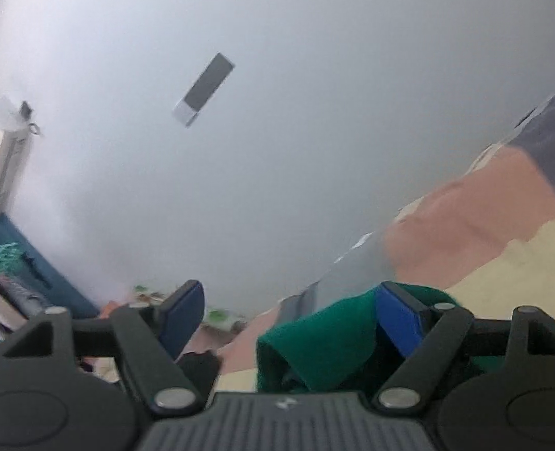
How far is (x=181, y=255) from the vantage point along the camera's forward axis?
2.069 metres

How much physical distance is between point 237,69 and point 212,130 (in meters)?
0.301

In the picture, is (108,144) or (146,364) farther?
(108,144)

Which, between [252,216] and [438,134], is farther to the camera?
[252,216]

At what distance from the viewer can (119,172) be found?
1899 mm

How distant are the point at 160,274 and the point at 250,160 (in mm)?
946

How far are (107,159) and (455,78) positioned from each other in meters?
1.706

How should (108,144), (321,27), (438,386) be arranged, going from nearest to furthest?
(438,386), (321,27), (108,144)

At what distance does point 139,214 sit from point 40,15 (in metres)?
1.261

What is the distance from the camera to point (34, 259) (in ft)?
7.414

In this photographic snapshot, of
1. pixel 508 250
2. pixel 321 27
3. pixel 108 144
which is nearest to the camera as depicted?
pixel 508 250

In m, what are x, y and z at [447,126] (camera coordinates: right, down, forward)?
(0.679, -0.393, 1.397)

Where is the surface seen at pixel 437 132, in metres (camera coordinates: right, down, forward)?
(0.641, -0.370, 1.420)

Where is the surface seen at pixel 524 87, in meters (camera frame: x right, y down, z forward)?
(0.972, -0.537, 1.218)

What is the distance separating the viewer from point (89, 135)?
183.2 centimetres

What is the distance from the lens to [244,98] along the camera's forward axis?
5.117 feet

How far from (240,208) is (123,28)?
1039 millimetres

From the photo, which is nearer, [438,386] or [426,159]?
[438,386]

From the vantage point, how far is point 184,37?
1483 mm

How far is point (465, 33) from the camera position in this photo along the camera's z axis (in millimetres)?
1191

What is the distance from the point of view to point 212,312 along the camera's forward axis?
7.104ft

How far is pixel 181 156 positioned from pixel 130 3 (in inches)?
30.83

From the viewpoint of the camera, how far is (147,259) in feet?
7.028
